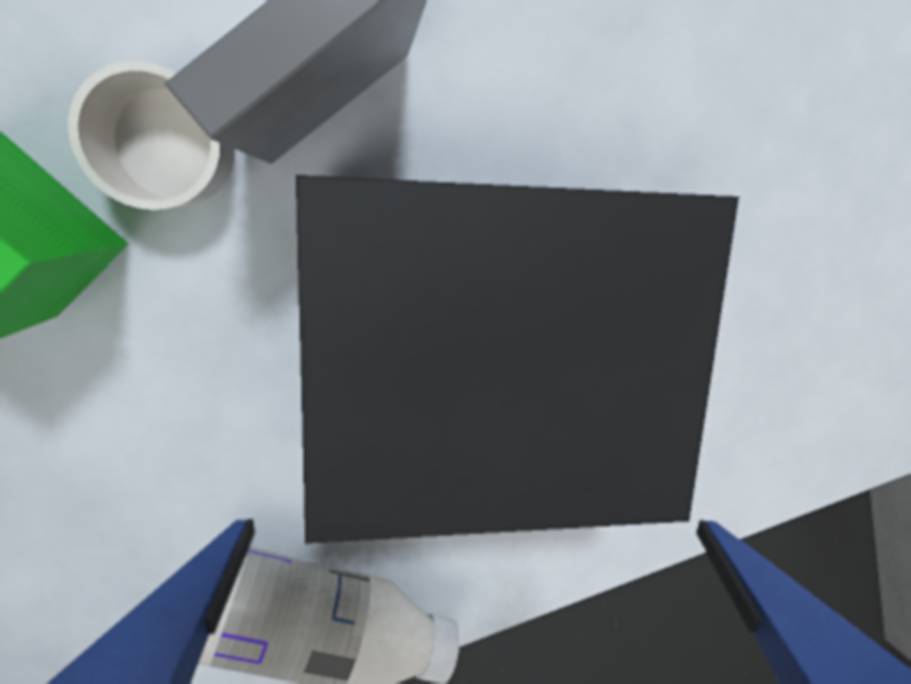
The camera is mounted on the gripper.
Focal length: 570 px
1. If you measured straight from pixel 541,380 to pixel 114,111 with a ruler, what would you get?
0.200 m
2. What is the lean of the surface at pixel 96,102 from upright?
1 deg
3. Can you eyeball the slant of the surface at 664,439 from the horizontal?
0 deg
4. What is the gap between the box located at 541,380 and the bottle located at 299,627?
0.053 m
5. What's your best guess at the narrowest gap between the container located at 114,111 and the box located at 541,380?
0.034 m
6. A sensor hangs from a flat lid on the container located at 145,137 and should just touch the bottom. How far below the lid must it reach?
0.031 m
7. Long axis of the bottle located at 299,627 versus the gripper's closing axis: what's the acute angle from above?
21 deg
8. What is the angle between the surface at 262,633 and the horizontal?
20 deg
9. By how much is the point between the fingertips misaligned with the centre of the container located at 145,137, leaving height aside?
0.138 m
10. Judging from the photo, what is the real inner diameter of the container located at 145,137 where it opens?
0.046 m
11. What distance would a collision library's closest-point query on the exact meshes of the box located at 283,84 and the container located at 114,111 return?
0.004 m
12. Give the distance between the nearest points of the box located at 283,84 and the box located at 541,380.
0.017 m
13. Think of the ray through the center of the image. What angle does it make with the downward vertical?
17 deg
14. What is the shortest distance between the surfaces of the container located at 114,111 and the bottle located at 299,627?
0.152 m
